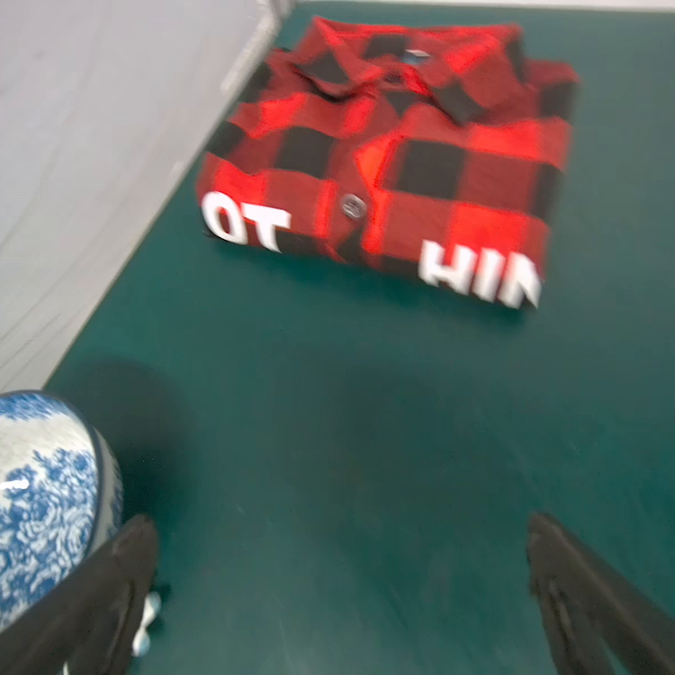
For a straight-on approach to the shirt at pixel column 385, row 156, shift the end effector 1.2 inches to the right and 2.9 inches up.
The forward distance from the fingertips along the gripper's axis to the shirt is 7.3 inches.
